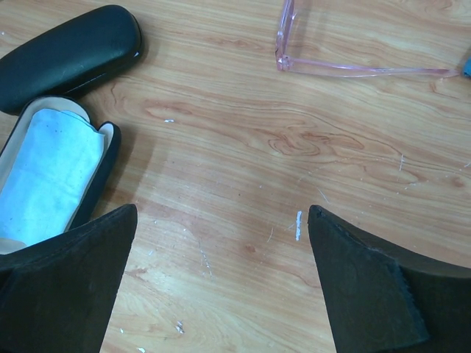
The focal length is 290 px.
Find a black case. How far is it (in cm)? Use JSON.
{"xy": [82, 53], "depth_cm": 25.8}
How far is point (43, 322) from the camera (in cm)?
7.8
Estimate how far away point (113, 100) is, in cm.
28.9
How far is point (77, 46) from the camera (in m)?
0.26
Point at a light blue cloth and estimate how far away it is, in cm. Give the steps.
Position in the image: (57, 159)
Opposite edges: (23, 241), (76, 115)
Apparent span = √((76 - 23)² + (241 - 115)²) = 137 px
Actual span ≈ 13.4 cm
Depth = focal length × actual span / apparent span = 290 × 13.4 / 137 = 28.4 cm
